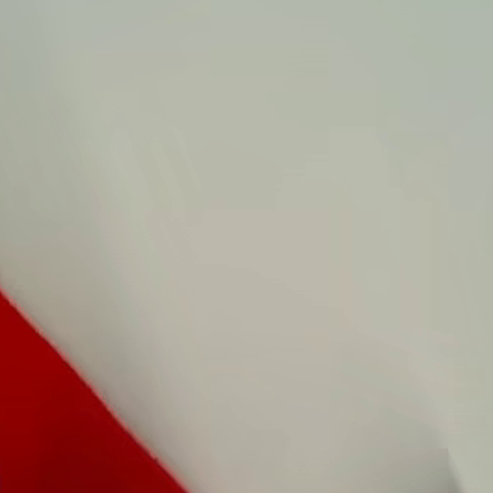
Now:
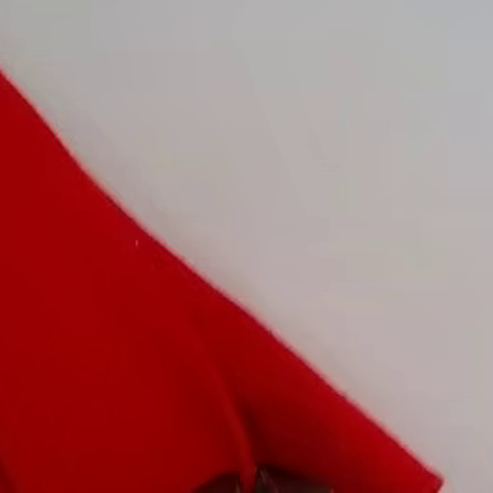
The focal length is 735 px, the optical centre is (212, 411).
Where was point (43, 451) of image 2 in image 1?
out of view
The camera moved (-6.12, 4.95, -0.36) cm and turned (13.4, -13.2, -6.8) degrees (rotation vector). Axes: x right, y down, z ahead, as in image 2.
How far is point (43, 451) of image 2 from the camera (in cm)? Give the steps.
Same point in image 1: out of view, so can't triangulate
Depth by eye: about 10.4 cm
